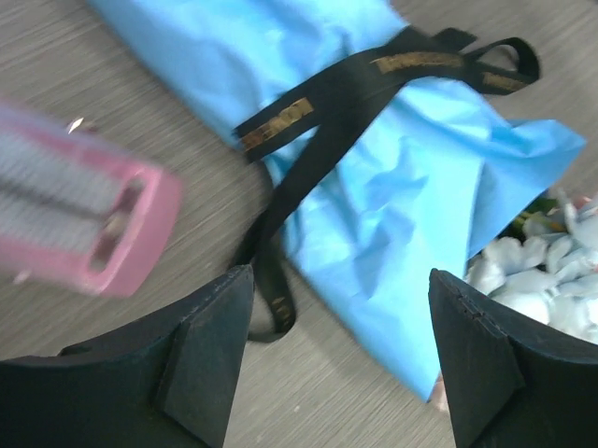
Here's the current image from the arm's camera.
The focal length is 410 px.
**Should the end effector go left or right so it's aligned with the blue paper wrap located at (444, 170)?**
Right.

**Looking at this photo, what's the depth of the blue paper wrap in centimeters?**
Approximately 25.6 centimetres.

